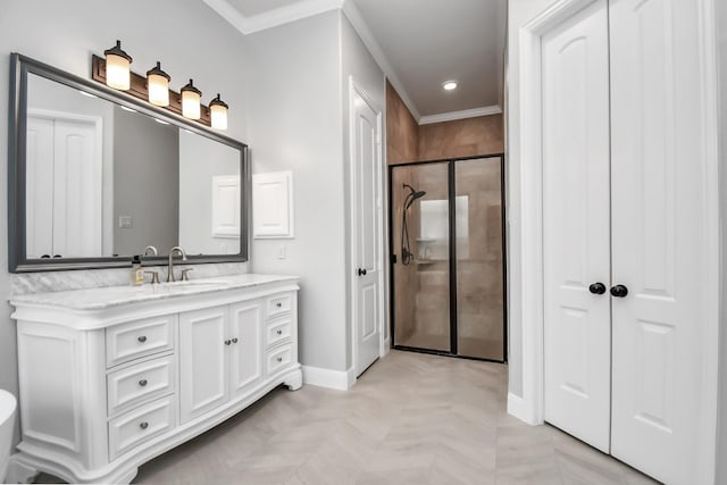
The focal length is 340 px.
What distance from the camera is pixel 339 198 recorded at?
2.60 metres

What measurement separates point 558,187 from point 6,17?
2.85m

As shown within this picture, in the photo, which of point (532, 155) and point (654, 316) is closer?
point (654, 316)

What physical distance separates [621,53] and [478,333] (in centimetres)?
244

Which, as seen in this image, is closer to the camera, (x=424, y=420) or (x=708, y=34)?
(x=708, y=34)

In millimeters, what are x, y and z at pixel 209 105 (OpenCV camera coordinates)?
(-1162, -1037, 2570)

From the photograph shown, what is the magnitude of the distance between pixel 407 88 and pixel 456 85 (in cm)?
59

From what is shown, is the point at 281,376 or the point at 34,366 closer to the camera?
the point at 34,366

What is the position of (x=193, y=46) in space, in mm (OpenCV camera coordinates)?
(-1232, -1426, 2471)

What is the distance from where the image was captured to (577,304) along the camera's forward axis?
1883 mm

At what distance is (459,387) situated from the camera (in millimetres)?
2619

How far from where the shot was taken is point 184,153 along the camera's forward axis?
7.81 ft

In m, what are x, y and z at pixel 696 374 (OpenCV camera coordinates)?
(1.37, 0.54, 1.40)

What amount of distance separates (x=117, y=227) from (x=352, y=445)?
180 cm

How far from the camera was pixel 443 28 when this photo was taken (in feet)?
10.0

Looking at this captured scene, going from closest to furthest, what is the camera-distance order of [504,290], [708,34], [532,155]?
[708,34]
[532,155]
[504,290]

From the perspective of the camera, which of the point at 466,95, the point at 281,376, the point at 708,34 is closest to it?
the point at 708,34

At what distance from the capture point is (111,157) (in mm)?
1916

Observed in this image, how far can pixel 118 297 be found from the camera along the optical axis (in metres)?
1.52

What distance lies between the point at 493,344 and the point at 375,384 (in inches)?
50.2

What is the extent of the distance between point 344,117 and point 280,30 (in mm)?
966

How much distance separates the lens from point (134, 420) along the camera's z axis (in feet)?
4.93

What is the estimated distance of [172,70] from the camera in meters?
2.32
